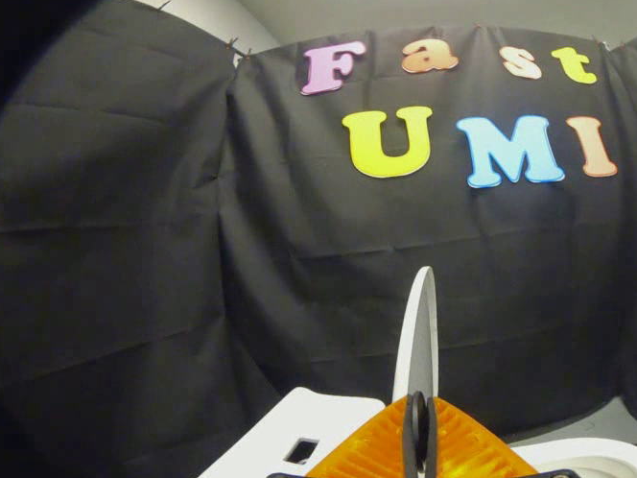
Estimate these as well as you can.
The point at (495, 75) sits 978 millimeters from the camera.
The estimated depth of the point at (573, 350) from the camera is 781 millimeters.
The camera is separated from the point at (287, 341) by 1054 millimeters.
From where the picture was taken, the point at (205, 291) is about 1051 millimeters away.
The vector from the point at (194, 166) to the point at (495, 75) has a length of 1228 millimeters.
